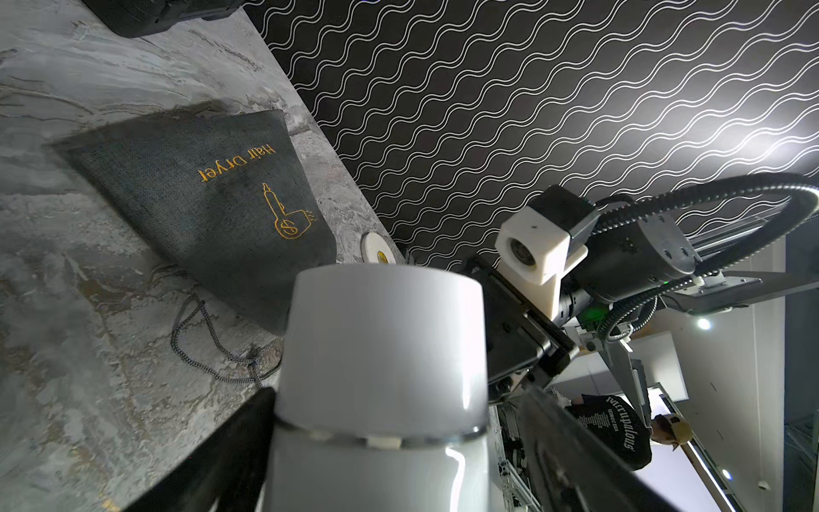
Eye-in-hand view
**Question:** how much to nudge the hand left or right for the black case at column 135, row 18
**Answer:** Left: 26.2 centimeters.

**Question:** Tell me the along-axis distance from the gripper's tips to the black case at column 135, row 18.
**Answer:** 27.8 centimeters.

